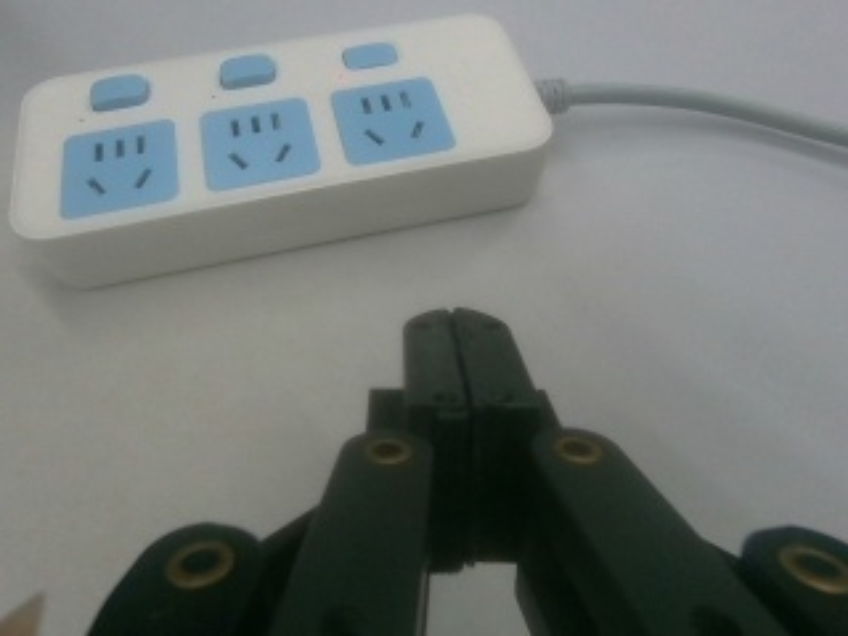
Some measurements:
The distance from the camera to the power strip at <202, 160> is 17 centimeters.
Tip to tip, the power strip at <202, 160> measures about 16 centimeters.
